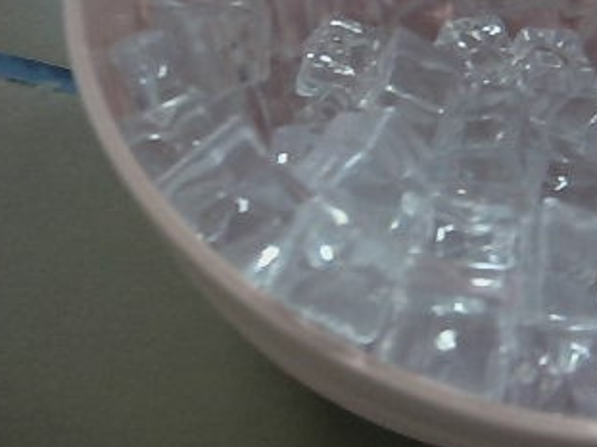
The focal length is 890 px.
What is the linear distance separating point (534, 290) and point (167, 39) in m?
0.10

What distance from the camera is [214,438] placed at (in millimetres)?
230

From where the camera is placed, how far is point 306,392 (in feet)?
0.78

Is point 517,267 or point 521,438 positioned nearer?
point 521,438

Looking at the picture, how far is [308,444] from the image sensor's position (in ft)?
0.76

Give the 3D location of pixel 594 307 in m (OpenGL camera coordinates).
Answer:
(0.057, -0.016, -0.174)

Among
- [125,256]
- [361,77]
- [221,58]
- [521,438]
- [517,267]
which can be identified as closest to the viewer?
[521,438]

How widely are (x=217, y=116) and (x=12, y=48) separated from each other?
13.3cm

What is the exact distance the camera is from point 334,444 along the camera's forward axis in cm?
23.1

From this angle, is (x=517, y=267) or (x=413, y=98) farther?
(x=413, y=98)

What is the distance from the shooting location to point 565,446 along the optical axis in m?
0.14

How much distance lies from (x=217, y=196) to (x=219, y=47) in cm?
6.2

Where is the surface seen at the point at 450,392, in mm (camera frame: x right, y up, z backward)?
(23, -26, -140)

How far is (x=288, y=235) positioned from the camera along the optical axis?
0.16 meters

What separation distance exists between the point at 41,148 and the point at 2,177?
0.58 inches

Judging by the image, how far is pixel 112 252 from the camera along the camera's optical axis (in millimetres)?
255

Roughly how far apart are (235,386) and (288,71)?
85 mm

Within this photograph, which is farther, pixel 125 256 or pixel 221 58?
pixel 125 256

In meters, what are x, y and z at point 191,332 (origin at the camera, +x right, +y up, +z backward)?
(-0.029, -0.030, -0.244)

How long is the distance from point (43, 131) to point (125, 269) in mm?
56

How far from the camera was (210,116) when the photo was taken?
18.5 centimetres

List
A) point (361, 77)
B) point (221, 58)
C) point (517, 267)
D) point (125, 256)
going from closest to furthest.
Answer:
point (517, 267) → point (221, 58) → point (361, 77) → point (125, 256)

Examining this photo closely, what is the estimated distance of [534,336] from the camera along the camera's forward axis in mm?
168
